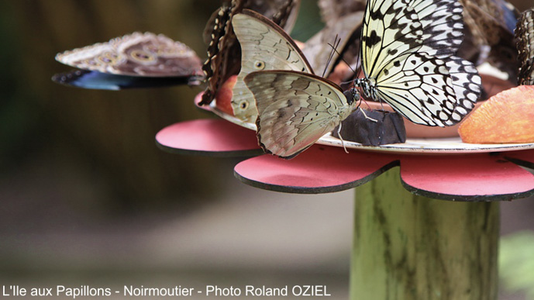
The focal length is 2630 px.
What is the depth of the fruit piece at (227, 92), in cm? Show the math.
Edges: (234, 74), (230, 115)
Real span ~ 2.2 cm
Span in the image = sqrt((234 - 230)**2 + (115 - 74)**2) = 41 px
Depth = focal length * real span / span in the image = 2630 * 2.2 / 41 = 141.1 cm
